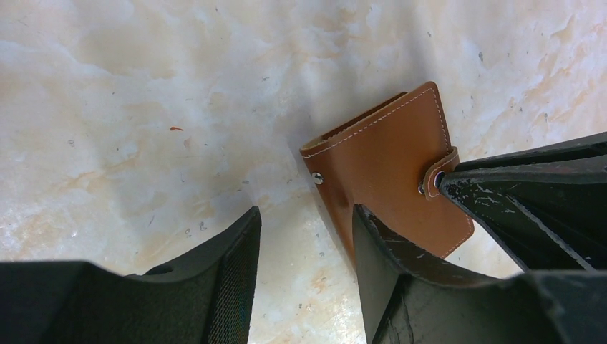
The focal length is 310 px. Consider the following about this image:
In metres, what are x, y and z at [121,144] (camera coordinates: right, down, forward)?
(-0.077, -0.011, 0.126)

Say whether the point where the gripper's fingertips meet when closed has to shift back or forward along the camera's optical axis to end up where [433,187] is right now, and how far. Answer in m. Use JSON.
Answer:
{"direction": "forward", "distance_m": 0.024}

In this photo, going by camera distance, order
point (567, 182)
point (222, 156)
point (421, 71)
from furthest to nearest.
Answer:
point (421, 71)
point (222, 156)
point (567, 182)

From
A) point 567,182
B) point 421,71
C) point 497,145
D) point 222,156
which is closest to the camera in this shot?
point 567,182

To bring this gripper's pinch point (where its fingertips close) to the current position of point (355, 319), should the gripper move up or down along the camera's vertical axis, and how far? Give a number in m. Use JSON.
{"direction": "down", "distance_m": 0.073}

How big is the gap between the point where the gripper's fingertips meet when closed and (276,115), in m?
0.049

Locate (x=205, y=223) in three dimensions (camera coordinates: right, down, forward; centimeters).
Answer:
(-4.8, 2.4, 14.5)

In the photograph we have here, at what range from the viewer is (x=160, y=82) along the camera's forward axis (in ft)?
0.418

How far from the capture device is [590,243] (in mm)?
114

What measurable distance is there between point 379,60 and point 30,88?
153mm

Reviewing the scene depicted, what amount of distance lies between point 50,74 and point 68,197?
47 millimetres

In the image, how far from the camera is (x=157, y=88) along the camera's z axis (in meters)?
0.127

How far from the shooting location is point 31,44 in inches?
4.31

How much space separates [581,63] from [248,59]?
0.851ft

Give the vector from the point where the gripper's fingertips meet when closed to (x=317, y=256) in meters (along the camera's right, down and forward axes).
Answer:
(0.005, 0.028, 0.023)

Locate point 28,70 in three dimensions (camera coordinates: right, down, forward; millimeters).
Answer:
(-101, -37, 110)

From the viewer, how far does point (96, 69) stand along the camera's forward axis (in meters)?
0.118

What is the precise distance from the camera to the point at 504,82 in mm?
207

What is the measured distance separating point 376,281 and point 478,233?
0.163m

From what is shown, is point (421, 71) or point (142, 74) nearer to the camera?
point (142, 74)

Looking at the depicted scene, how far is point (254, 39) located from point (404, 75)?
86 mm

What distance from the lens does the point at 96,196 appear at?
0.125 m

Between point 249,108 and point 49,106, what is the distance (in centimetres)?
7.6

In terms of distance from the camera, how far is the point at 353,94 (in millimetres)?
164

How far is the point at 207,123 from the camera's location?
0.451 ft
